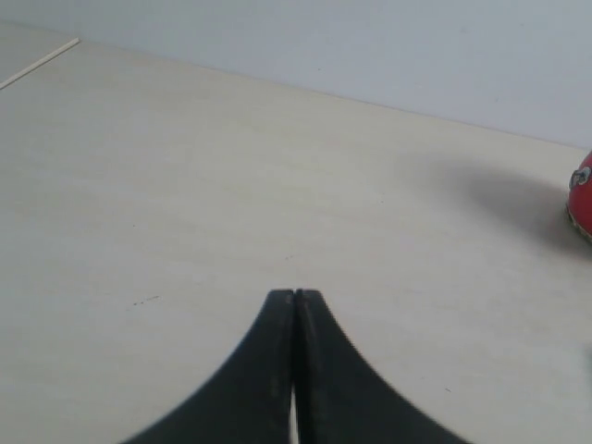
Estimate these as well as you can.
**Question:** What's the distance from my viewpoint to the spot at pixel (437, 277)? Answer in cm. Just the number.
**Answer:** 38.8

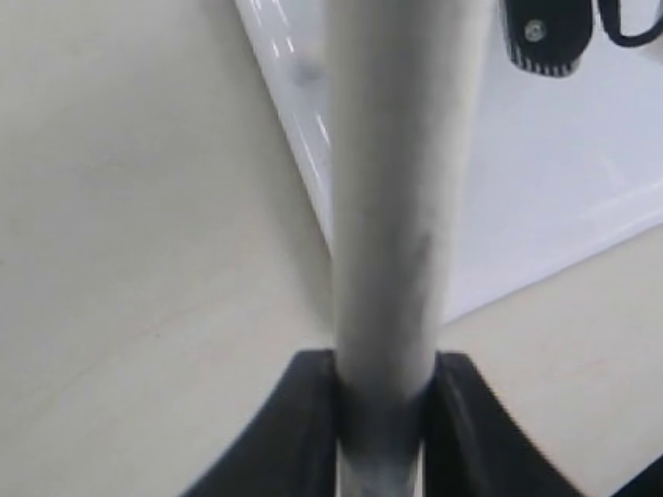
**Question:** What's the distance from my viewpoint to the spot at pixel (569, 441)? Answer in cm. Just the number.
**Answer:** 37.6

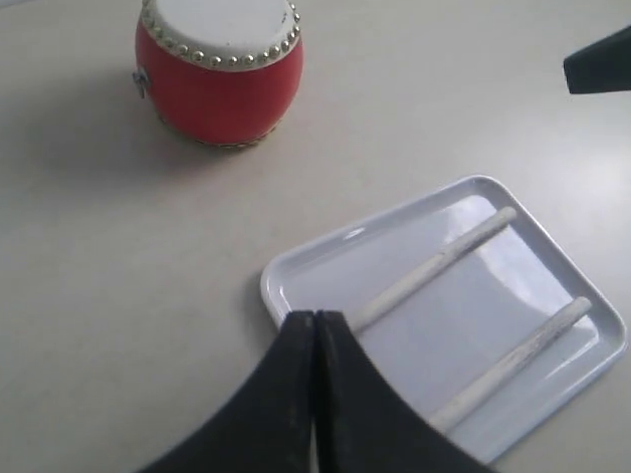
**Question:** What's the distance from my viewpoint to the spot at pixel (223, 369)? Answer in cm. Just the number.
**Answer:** 34.7

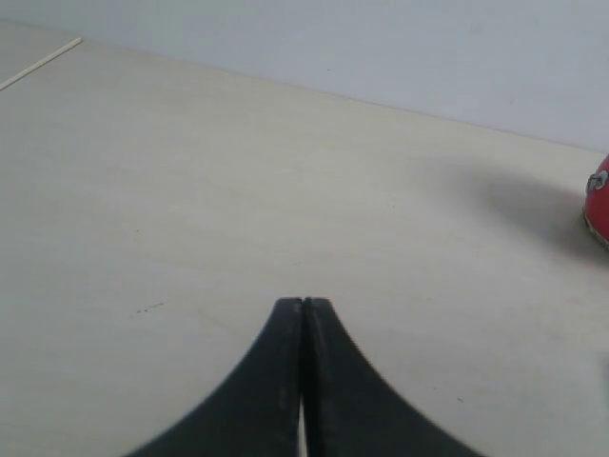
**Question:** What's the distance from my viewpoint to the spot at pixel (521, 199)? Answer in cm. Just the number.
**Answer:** 51.8

